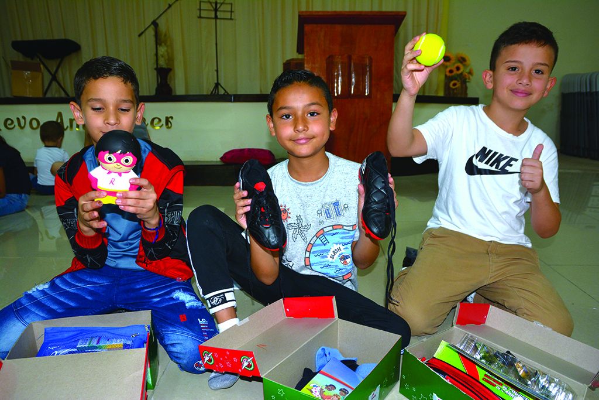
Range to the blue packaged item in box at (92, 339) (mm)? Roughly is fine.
1127 mm

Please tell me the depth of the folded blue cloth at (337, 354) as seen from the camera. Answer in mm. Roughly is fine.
1132 mm

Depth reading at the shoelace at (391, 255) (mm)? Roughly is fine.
1173 mm

